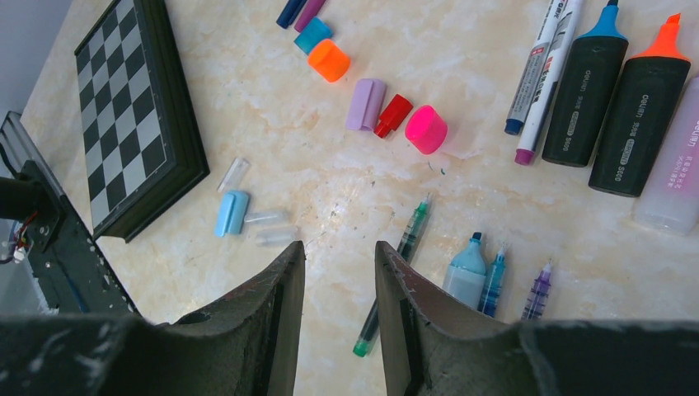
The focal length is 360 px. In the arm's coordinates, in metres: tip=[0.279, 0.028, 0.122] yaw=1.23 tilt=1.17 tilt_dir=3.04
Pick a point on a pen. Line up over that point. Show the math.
Pen: at (418, 220)
Spot straight below the gripper: (422, 265)
Gap right in the image ≈ 0.001 m
Gap up in the image ≈ 0.030 m
Image right, in the arm's axes = (cos(yaw), sin(yaw)) = (cos(1.23), sin(1.23)) = (0.334, 0.942)
Image up, in the arm's axes = (-sin(yaw), cos(yaw)) = (-0.942, 0.334)
Move = gap right × image right + gap up × image up = 0.001 × (0.334, 0.942) + 0.030 × (-0.942, 0.334) = (-0.028, 0.011) m
New position = tip + move = (0.279, 0.028) + (-0.028, 0.011) = (0.251, 0.039) m
Distance to move = √((-0.028)² + 0.011²) = 0.030 m
Lined up already (within 0.02 m)? 0.030 ≥ 0.02, so no
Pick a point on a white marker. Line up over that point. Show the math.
White marker: at (554, 65)
Spot straight below the gripper: (422, 265)
Gap right in the image ≈ 0.094 m
Gap up in the image ≈ 0.117 m
Image right, in the arm's axes = (cos(yaw), sin(yaw)) = (cos(1.23), sin(1.23)) = (0.334, 0.942)
Image up, in the arm's axes = (-sin(yaw), cos(yaw)) = (-0.942, 0.334)
Move = gap right × image right + gap up × image up = 0.094 × (0.334, 0.942) + 0.117 × (-0.942, 0.334) = (-0.079, 0.128) m
New position = tip + move = (0.279, 0.028) + (-0.079, 0.128) = (0.200, 0.156) m
Distance to move = √((-0.079)² + 0.128²) = 0.150 m
Lined up already (within 0.02 m)? 0.150 ≥ 0.02, so no
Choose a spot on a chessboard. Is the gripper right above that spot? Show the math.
Chessboard: at (147, 164)
Spot straight below the gripper: (422, 265)
Gap right in the image ≈ -0.279 m
Gap up in the image ≈ 0.108 m
Image right, in the arm's axes = (cos(yaw), sin(yaw)) = (cos(1.23), sin(1.23)) = (0.334, 0.942)
Image up, in the arm's axes = (-sin(yaw), cos(yaw)) = (-0.942, 0.334)
Move = gap right × image right + gap up × image up = -0.279 × (0.334, 0.942) + 0.108 × (-0.942, 0.334) = (-0.195, -0.227) m
New position = tip + move = (0.279, 0.028) + (-0.195, -0.227) = (0.084, -0.199) m
Distance to move = √((-0.195)² + (-0.227)²) = 0.299 m
Lined up (within 0.02 m)? 0.299 ≥ 0.02, so no
